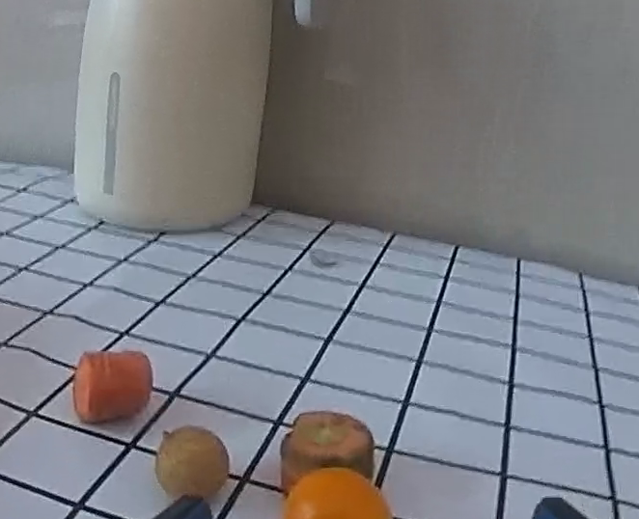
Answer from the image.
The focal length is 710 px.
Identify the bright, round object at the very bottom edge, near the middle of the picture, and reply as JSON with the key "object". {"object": "orange fruit"}
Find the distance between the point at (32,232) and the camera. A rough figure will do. 454 millimetres.
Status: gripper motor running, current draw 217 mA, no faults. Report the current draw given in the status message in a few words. 217 mA
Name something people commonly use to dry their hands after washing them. A hand towel
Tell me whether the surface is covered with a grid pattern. Yes, the surface has a grid of dark lines on white.
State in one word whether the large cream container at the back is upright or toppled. Upright
